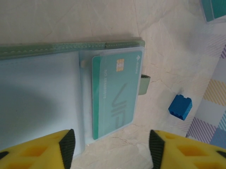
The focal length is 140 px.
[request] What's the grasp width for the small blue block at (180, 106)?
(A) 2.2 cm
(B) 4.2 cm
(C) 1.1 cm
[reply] (B)
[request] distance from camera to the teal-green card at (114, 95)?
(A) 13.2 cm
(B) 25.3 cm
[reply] (A)
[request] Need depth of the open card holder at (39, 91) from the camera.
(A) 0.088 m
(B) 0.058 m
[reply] (A)
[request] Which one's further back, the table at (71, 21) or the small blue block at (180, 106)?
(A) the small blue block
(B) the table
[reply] (A)
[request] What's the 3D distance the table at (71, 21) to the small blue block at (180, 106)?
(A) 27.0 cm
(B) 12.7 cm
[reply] (A)
